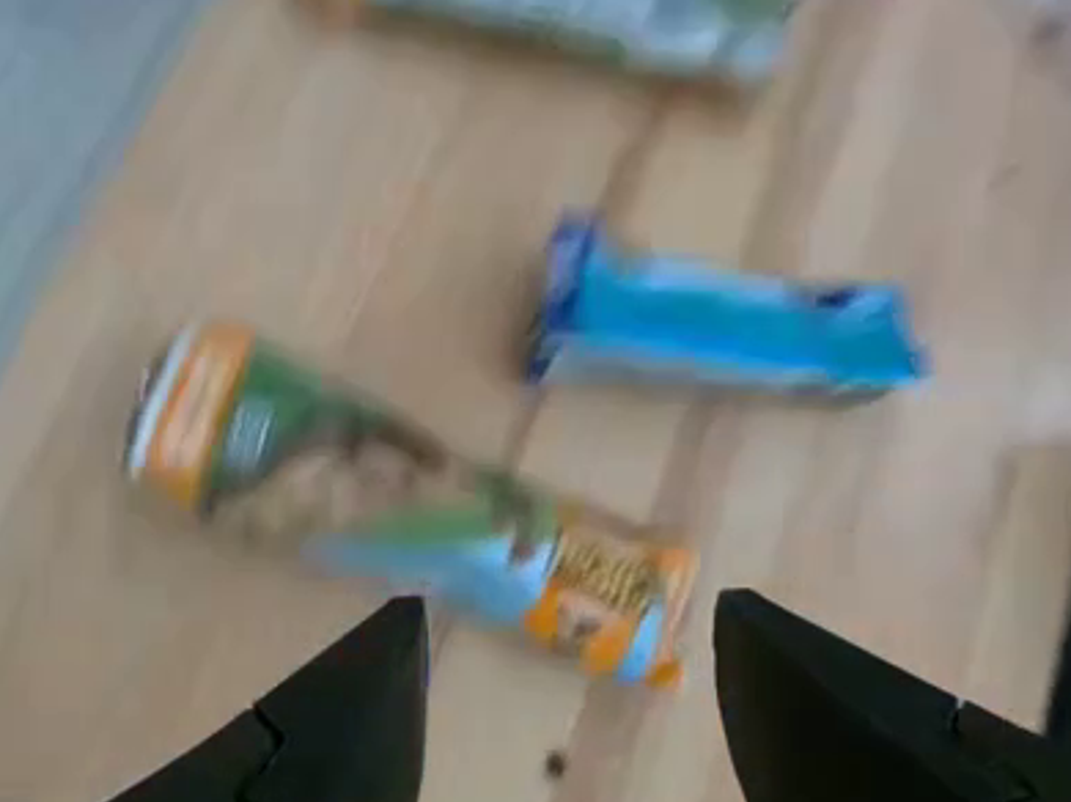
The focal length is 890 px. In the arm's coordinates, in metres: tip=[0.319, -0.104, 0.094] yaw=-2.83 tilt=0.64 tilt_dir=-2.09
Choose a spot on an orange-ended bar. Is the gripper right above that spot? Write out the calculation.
Orange-ended bar: at (410, 501)
Spot straight below the gripper: (301, 576)
Error right in the image: about 0.020 m
Error up in the image: about 0.017 m
Image right, in the arm's axes = (cos(yaw), sin(yaw)) = (cos(-2.83), sin(-2.83)) = (-0.952, -0.307)
Image up, in the arm's axes = (-sin(yaw), cos(yaw)) = (0.307, -0.952)
Move = error right * image right + error up * image up = 0.020 * (-0.952, -0.307) + 0.017 * (0.307, -0.952) = (-0.014, -0.022) m
Goal = tip + move = (0.319, -0.104) + (-0.014, -0.022) = (0.305, -0.126) m
Distance to move = sqrt((-0.014)^2 + (-0.022)^2) = 0.026 m
Lined up (within 0.02 m)? 0.026 >= 0.02, so no
